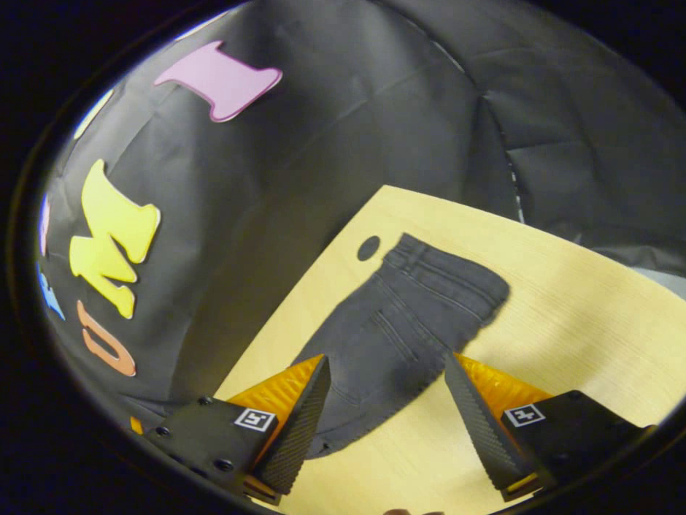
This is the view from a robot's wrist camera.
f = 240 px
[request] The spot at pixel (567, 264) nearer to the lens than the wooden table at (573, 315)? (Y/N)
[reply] N
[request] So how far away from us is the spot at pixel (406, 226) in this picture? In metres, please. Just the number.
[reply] 0.38
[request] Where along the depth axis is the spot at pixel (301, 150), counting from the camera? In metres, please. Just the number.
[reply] 0.44
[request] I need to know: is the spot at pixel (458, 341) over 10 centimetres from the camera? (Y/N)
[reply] Y
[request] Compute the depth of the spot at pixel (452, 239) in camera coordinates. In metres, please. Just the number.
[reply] 0.29
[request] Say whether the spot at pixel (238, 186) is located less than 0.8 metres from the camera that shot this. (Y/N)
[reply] Y
